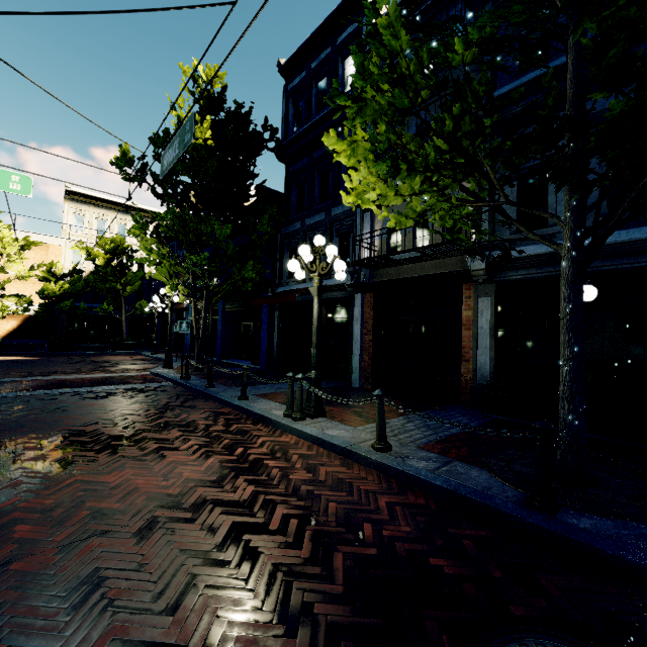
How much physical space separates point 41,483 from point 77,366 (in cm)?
1369

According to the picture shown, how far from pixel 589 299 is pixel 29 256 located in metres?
34.6

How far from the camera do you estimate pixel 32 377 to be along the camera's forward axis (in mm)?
11070

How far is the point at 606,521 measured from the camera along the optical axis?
9.85ft

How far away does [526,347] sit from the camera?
7.22 m

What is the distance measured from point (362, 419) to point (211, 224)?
838 cm

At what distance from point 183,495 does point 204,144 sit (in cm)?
1143

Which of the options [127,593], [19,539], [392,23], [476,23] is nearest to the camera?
[127,593]

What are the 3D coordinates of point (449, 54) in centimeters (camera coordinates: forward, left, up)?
(317, -123, 264)

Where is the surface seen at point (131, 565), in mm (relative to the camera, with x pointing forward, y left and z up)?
(2434, 1441, -1821)

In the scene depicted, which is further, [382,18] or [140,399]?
[140,399]

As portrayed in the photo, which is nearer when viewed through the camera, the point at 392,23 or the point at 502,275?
the point at 392,23

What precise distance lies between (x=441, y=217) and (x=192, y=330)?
20.8 metres

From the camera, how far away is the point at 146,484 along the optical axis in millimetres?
3705

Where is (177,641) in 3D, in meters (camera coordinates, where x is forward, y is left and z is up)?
(1.85, 0.83, -1.82)

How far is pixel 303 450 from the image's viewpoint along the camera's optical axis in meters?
4.98

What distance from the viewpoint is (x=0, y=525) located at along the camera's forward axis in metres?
2.87

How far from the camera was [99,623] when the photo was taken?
195 centimetres

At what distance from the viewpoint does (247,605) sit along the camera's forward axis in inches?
83.2

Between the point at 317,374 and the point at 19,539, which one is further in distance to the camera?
the point at 317,374

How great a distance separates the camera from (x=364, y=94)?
3.57 m

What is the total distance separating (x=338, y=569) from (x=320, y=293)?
15.8 feet

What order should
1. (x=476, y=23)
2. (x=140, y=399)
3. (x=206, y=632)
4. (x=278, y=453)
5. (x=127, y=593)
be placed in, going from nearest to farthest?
(x=206, y=632), (x=127, y=593), (x=278, y=453), (x=476, y=23), (x=140, y=399)
